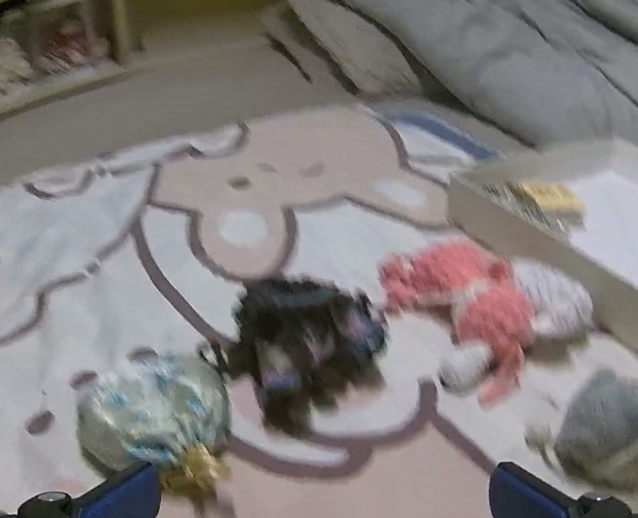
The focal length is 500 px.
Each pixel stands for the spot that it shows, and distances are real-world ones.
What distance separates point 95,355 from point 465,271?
0.261 meters

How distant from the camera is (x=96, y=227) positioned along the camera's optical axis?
464 mm

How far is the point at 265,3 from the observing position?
1.321 m

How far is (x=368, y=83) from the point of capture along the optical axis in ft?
2.854

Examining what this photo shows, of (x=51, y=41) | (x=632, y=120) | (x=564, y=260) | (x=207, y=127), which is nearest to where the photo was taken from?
(x=564, y=260)

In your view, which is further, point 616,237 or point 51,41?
point 51,41

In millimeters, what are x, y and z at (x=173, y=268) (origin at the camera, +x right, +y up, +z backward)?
(-119, -5, -398)

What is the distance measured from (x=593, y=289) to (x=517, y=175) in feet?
0.645

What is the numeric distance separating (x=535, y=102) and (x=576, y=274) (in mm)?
430

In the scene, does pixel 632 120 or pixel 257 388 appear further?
pixel 632 120

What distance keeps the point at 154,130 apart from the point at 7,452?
0.596 meters

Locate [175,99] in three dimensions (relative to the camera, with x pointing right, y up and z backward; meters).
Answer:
(-0.260, 0.302, -0.866)

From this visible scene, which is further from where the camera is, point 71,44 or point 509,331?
point 71,44

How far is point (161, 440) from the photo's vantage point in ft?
0.707

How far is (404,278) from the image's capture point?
36.4 centimetres

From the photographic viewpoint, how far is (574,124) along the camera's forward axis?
62.4 centimetres

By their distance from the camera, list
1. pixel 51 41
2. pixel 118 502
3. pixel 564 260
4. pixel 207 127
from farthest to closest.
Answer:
pixel 51 41 → pixel 207 127 → pixel 564 260 → pixel 118 502

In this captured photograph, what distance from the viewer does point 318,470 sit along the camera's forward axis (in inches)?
9.31

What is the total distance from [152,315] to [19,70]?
38.87 inches

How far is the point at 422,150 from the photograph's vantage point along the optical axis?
587 mm

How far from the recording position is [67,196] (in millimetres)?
526

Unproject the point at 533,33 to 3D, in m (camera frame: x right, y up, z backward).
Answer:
(0.373, 0.418, -0.770)

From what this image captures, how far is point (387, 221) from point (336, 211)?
51 millimetres
